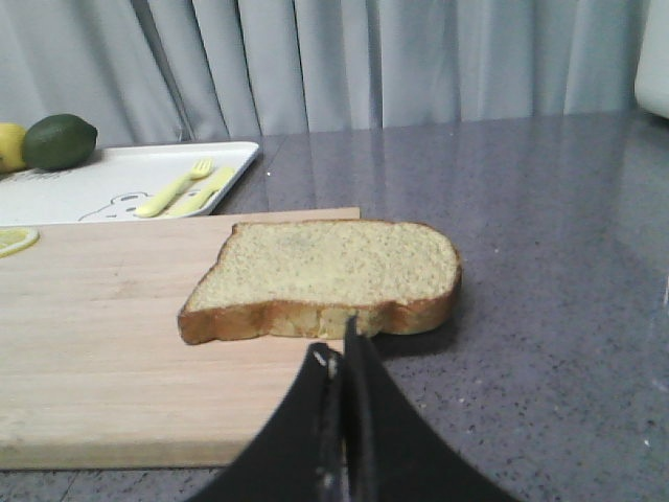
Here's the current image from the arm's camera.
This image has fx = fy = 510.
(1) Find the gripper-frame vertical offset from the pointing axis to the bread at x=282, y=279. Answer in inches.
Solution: For the arm to point straight at the bread at x=282, y=279, its up/down shift in the gripper's frame is 1.8 inches down.
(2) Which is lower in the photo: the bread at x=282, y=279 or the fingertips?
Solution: In the photo, the fingertips appear lower than the bread at x=282, y=279.
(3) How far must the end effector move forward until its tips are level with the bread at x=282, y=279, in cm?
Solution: Along the tool axis, the bread at x=282, y=279 sits beyond the tool tip by 15.0 centimetres.
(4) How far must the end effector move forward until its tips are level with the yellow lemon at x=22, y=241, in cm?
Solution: Along the tool axis, the yellow lemon at x=22, y=241 sits beyond the tool tip by 26.9 centimetres.
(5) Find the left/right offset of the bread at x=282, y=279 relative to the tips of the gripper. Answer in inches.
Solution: The off-center distance of the bread at x=282, y=279 from the gripper centerline is 1.2 inches to the left.
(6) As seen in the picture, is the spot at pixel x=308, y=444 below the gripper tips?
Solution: Yes.
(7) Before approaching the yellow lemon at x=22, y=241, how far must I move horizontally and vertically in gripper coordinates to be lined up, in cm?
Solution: The alignment correction needed for the yellow lemon at x=22, y=241 in the tool frame is 24.0 centimetres to the left and 6.9 centimetres down.
